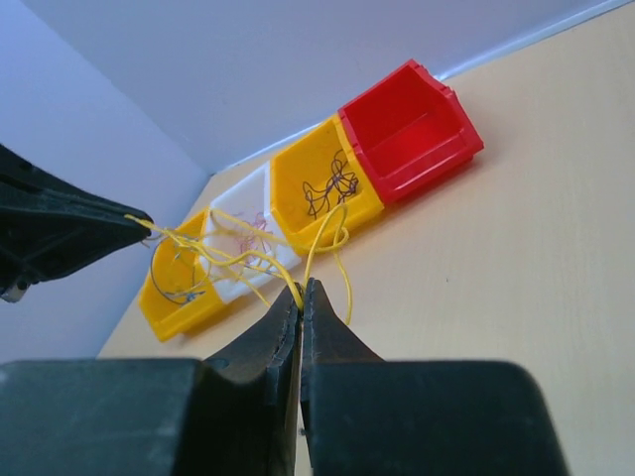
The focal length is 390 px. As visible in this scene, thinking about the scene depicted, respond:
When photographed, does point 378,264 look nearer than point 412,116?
Yes

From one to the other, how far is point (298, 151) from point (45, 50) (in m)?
0.61

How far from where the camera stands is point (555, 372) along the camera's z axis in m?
0.26

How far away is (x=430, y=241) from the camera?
0.40m

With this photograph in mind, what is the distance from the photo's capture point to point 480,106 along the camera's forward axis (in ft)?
1.63

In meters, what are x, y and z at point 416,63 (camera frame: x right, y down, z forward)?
(0.123, -0.225, 0.496)

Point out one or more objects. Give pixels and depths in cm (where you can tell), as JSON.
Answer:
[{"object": "yellow bin", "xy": [317, 183], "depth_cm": 60.0}, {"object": "yellow strands", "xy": [264, 256]}]

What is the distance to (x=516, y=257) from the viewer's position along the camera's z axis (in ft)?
1.09

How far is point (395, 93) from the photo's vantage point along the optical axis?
53.0 centimetres

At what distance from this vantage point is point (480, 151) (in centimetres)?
44.3

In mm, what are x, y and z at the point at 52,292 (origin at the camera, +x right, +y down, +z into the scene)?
(-492, 94, 713)

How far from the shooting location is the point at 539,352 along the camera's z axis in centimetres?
27.4

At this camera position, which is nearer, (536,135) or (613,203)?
(613,203)

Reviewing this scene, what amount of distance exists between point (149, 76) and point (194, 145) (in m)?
0.18

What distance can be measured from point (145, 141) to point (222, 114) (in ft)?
0.69

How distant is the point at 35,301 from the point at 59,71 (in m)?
0.46

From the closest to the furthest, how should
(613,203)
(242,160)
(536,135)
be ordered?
1. (613,203)
2. (536,135)
3. (242,160)

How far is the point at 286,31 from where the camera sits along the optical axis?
2.122ft
